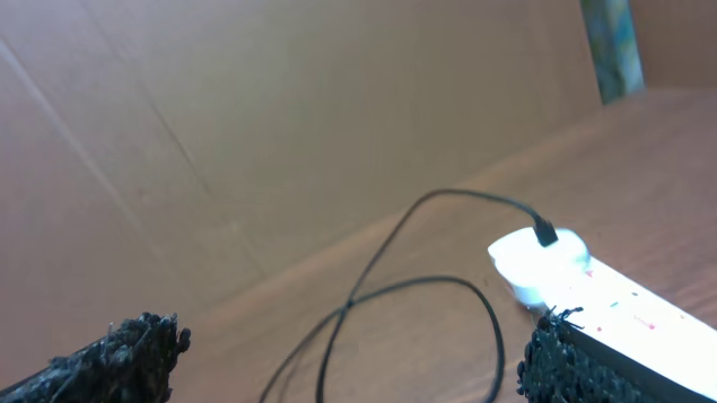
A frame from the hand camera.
Could you check if pixel (637, 238) is closer to the camera than 14 cm?
Answer:
no
Looking at this photo, what's the depth of pixel (311, 333)?
Answer:
45.6 cm
Estimate, in the real 3D scene, the distance from pixel (637, 238) to pixel (465, 213).
Answer:
21.6 cm
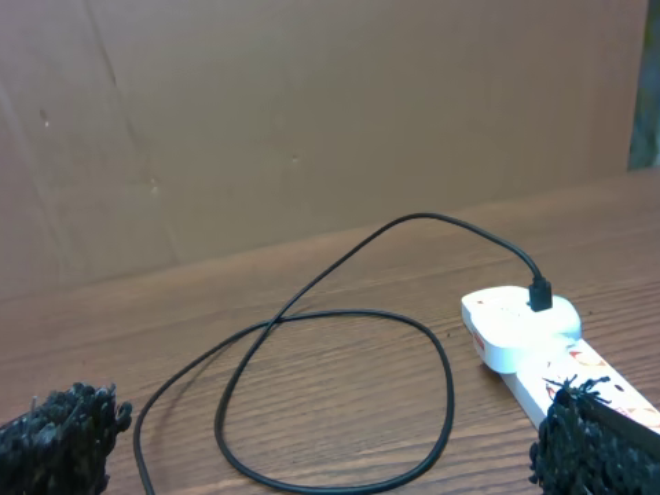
Could you check if pixel (323, 393) is closer to the camera than 70 cm?
Answer:
yes
Looking at this photo, what's the depth of pixel (289, 223)?
Answer:
63.3 cm
Estimate, in the real 3D scene, the distance from pixel (296, 334) to pixel (323, 393).
Answer:
9.1 cm
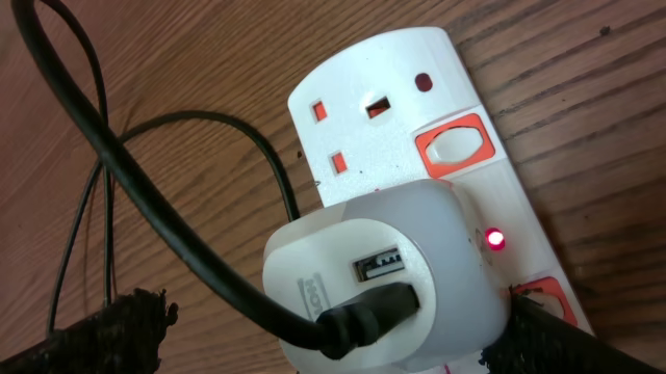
Could you check if pixel (316, 20) is closer to the camera than 20 cm?
Answer:
yes
Looking at this photo, what's the depth of pixel (549, 330)?
Answer:
7.2 cm
Estimate, in the real 3D scene, the distance from pixel (98, 190) to pixel (549, 330).
Answer:
30.7 cm
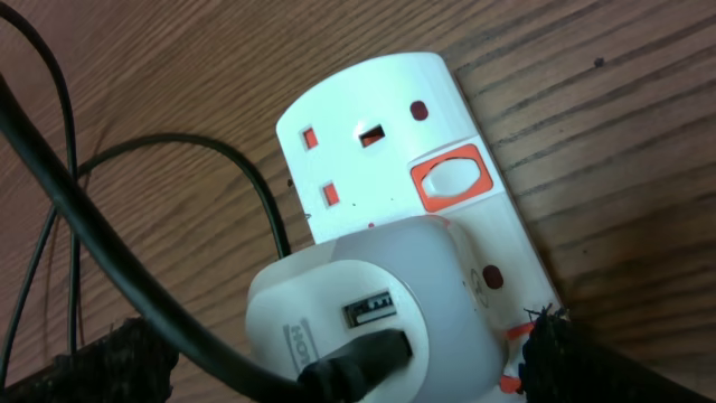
Could you check if pixel (156, 137) is closer to the camera than 38 cm?
Answer:
yes
Looking at this photo, what's the depth of pixel (653, 94)?
Answer:
10.6 cm
Estimate, in the real 3D scene, the distance from pixel (375, 303) to pixel (288, 141).
Answer:
7.5 cm
